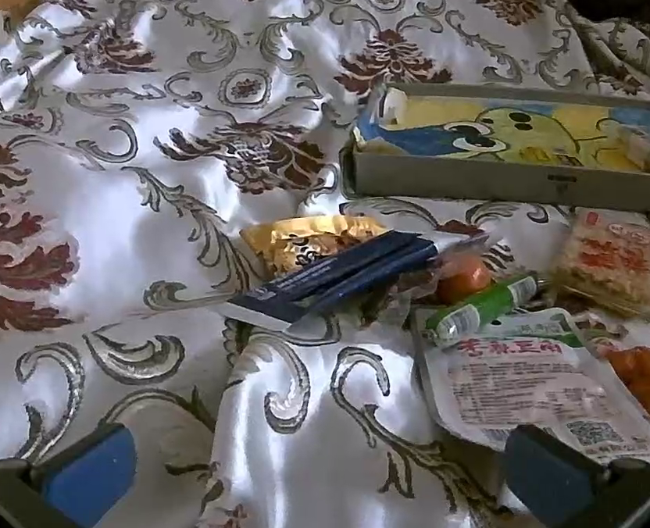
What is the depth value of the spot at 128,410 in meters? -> 0.213 meters.
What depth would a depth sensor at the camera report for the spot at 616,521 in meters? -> 0.070 meters.
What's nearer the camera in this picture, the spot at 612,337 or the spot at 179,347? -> The spot at 179,347.
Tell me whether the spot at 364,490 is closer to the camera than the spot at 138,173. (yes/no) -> Yes.
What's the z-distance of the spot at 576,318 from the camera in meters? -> 0.334 meters.
